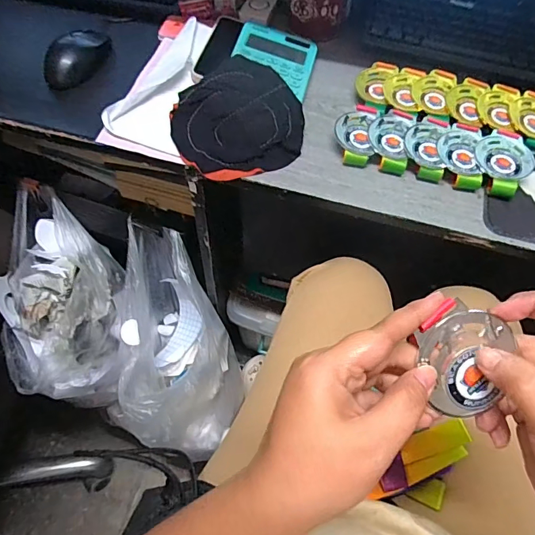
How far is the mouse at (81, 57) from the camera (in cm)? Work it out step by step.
Edges: (44, 57), (108, 57)
True span ≈ 8.5 cm
Apparent span = 108 - 44 = 64 px
Focal length ≈ 430 px
Distance = focal length × true span / apparent span = 430 × 8.5 / 64 = 57.1 cm
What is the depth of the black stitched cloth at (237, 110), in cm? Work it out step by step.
Edges: (170, 119), (304, 119)
True span ≈ 16.0 cm
Apparent span = 304 - 170 = 134 px
Distance = focal length × true span / apparent span = 430 × 16.0 / 134 = 51.3 cm
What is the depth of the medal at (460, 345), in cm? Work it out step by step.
Edges: (458, 298), (458, 418)
True span ≈ 6.9 cm
Apparent span = 418 - 298 = 120 px
Distance = focal length × true span / apparent span = 430 × 6.9 / 120 = 24.7 cm
